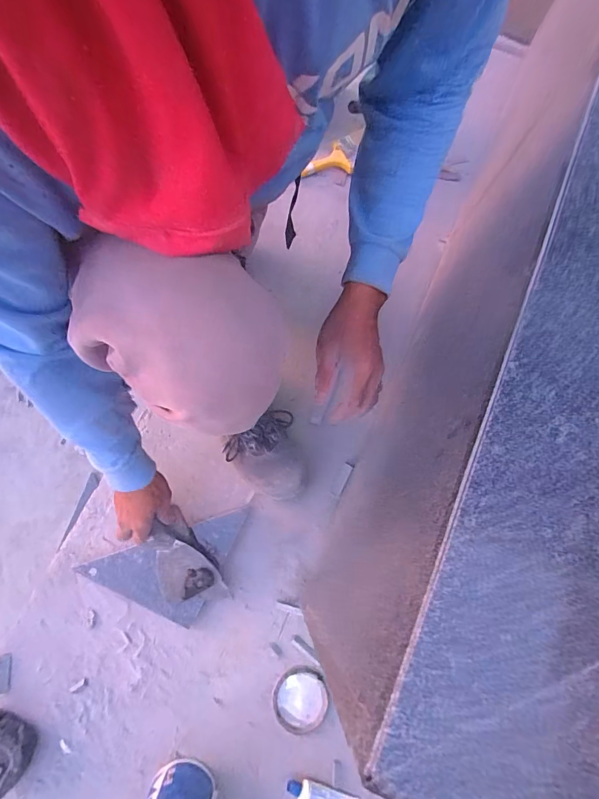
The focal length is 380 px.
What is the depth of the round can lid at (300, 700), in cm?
60.8
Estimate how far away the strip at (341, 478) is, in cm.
67.1
